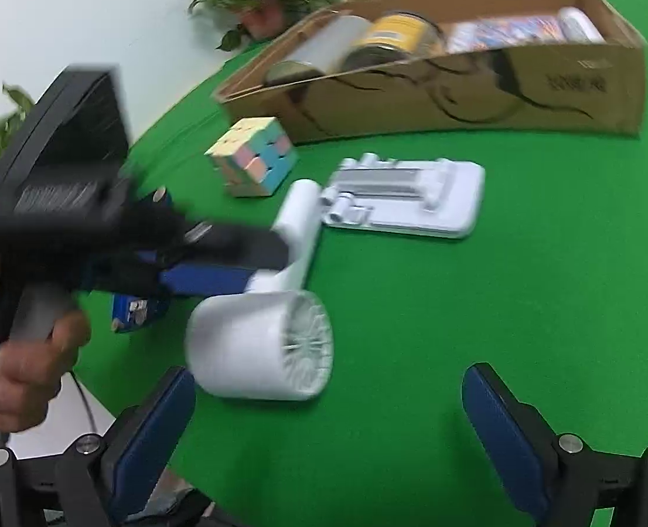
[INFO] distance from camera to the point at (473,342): 14 centimetres.
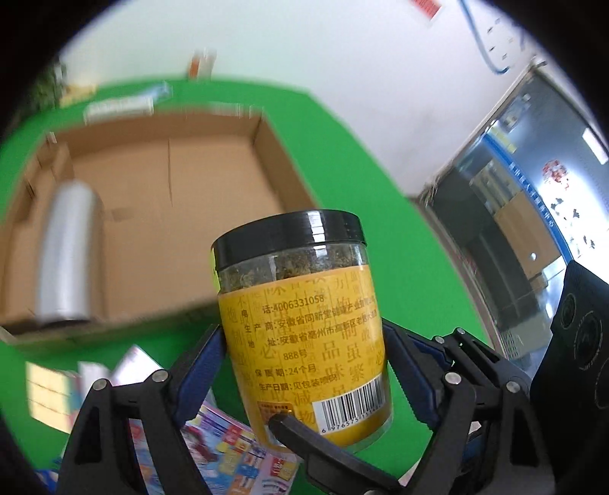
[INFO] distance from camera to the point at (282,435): 7 centimetres.
